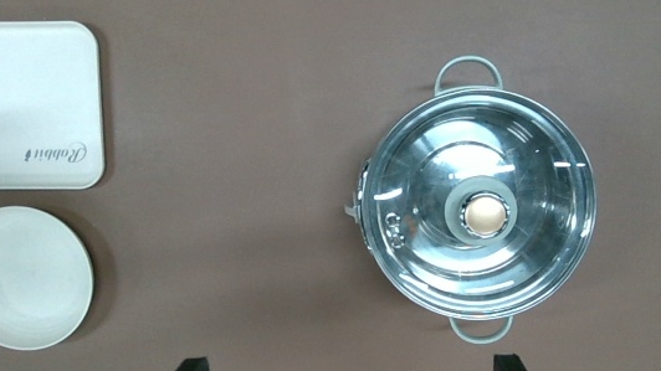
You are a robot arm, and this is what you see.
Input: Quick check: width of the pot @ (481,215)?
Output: 24.3 cm.
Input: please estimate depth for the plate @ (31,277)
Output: 66.1 cm.
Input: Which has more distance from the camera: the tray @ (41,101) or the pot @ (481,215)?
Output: The tray.
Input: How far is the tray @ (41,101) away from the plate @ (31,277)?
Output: 24.4 cm.
